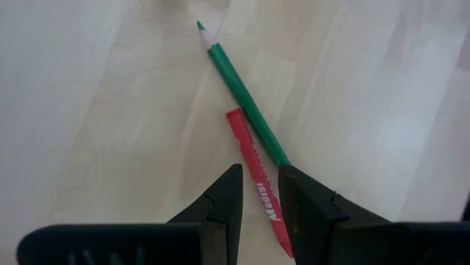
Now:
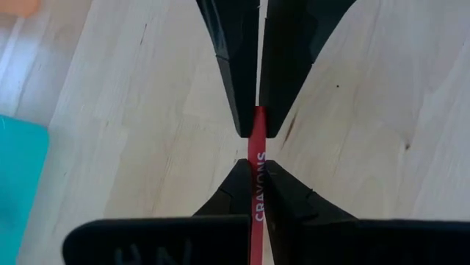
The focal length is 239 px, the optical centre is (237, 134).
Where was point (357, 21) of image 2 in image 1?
out of view
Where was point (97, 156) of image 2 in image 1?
out of view
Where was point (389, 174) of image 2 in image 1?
out of view
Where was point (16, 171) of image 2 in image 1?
out of view
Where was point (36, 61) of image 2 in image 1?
out of view
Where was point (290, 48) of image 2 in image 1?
moved
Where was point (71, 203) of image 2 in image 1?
out of view
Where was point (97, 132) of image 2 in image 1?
out of view
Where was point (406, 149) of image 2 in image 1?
out of view
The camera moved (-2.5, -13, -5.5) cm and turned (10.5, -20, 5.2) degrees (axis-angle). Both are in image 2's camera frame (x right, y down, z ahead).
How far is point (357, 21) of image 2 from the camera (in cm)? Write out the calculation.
Match in image 1: out of view, so can't triangulate
Estimated depth ≈ 19.9 cm
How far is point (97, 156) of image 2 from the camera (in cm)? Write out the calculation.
Match in image 1: out of view, so can't triangulate
Estimated depth ≈ 23.2 cm
